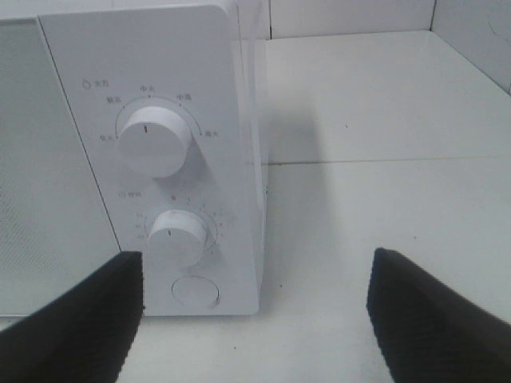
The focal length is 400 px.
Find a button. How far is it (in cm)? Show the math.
Pixel: (196, 293)
Edge pixels: (172, 292), (219, 292)
Apparent span = 219 - 172 = 47 px
True span ≈ 3.6 cm
Depth = focal length · true span / apparent span = 400 · 3.6 / 47 = 30.6 cm
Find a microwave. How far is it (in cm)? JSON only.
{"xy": [232, 96], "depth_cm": 21.3}
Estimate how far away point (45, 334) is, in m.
0.073
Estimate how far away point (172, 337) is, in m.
0.322
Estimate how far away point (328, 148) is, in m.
0.553
